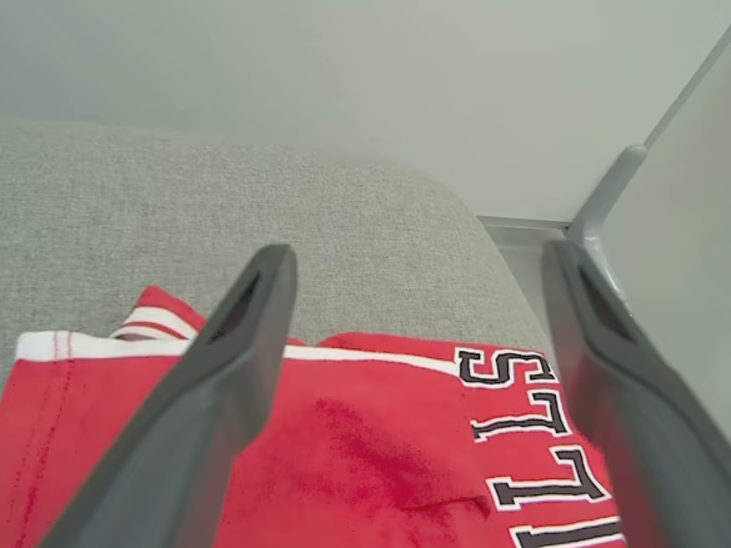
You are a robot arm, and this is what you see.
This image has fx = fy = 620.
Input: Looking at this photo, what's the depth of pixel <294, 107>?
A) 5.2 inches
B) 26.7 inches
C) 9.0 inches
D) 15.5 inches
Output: B) 26.7 inches
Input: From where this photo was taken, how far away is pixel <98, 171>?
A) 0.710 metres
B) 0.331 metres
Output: B) 0.331 metres
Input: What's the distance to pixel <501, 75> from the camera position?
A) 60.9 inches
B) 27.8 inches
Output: B) 27.8 inches
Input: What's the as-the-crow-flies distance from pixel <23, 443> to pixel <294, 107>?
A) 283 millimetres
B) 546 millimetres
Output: B) 546 millimetres
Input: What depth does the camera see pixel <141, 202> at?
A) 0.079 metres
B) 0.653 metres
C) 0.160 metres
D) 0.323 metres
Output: D) 0.323 metres
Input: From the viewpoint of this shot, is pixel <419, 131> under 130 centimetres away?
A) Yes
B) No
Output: A) Yes
